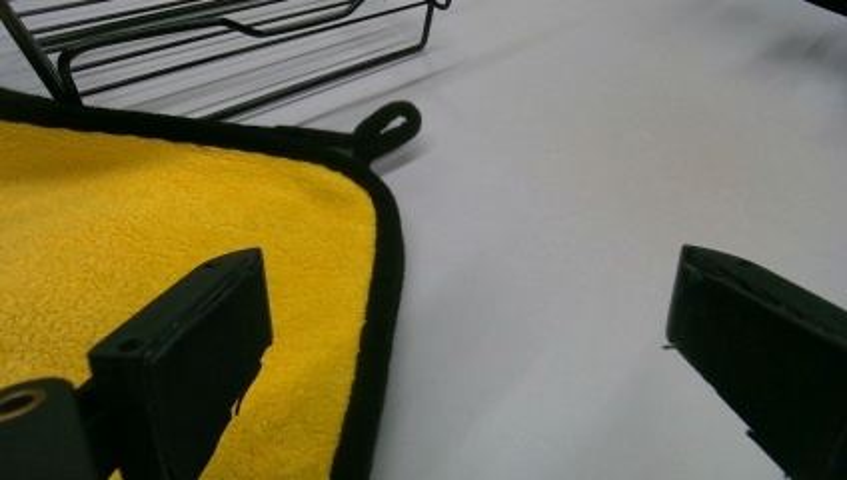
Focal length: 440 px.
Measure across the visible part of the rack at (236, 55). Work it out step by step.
Real span ≈ 18.1 cm
Opposite edges: (28, 60), (396, 60)
Span in pixels = 396 − 28 = 368 px
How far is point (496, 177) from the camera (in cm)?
22.3
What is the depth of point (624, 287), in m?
0.192
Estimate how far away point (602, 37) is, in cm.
34.1
